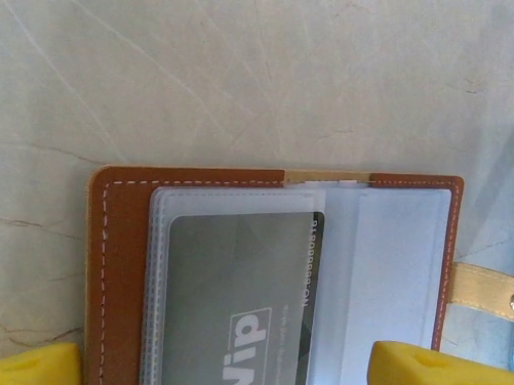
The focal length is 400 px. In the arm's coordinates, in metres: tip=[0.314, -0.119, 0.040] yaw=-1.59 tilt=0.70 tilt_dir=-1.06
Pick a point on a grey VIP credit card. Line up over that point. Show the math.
Grey VIP credit card: at (233, 324)
Going straight down, the gripper lands at: (195, 345)
Error right in the picture ≈ 0.012 m
Error up in the picture ≈ 0.003 m
Picture right, in the arm's axes = (cos(yaw), sin(yaw)) = (cos(-1.59), sin(-1.59)) = (-0.019, -1.000)
Picture up, in the arm's axes = (-sin(yaw), cos(yaw)) = (1.000, -0.019)
Move = error right × picture right + error up × picture up = 0.012 × (-0.019, -1.000) + 0.003 × (1.000, -0.019) = (0.003, -0.012) m
Goal = tip + move = (0.314, -0.119) + (0.003, -0.012) = (0.317, -0.131) m
Length of the move = √(0.003² + (-0.012)²) = 0.012 m
Lined up already (within 0.02 m)? 0.012 < 0.02, so yes
